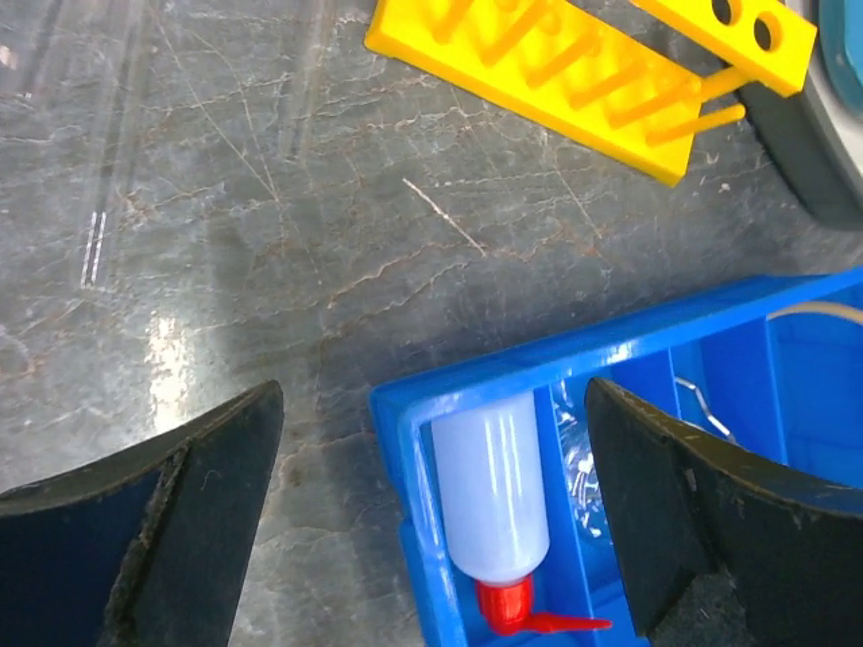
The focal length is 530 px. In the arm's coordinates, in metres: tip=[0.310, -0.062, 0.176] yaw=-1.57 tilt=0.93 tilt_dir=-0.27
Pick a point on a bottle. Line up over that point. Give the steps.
Bottle: at (487, 445)
Where the gripper would land: (339, 357)
Gap right in the image ≈ 0.066 m
Gap up in the image ≈ -0.044 m
Image right, in the arm's axes = (cos(yaw), sin(yaw)) = (cos(-1.57), sin(-1.57)) = (0.001, -1.000)
Image up, in the arm's axes = (-sin(yaw), cos(yaw)) = (1.000, 0.001)
Move = gap right × image right + gap up × image up = 0.066 × (0.001, -1.000) + (-0.044) × (1.000, 0.001) = (-0.044, -0.066) m
New position = tip + move = (0.310, -0.062) + (-0.044, -0.066) = (0.266, -0.128) m
Distance to move = √((-0.044)² + (-0.066)²) = 0.079 m
Lined up before the move (within 0.02 m)? 0.079 ≥ 0.02, so no
